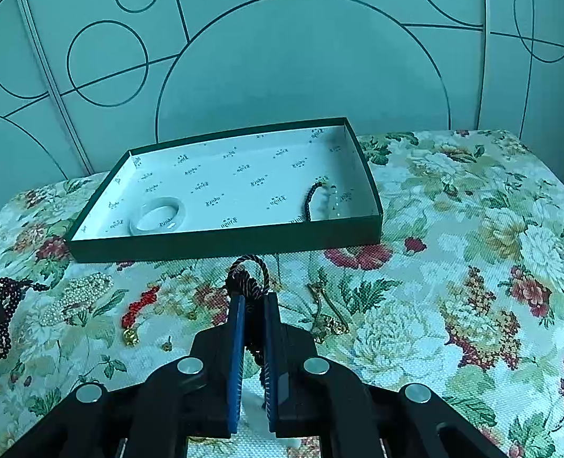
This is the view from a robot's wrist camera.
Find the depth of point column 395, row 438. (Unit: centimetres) 6.4 centimetres
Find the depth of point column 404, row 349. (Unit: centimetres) 21.3 centimetres
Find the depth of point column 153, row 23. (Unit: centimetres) 37.7 centimetres
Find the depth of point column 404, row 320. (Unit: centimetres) 23.1 centimetres
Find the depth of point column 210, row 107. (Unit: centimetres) 47.3 centimetres
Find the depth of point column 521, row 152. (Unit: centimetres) 37.9 centimetres
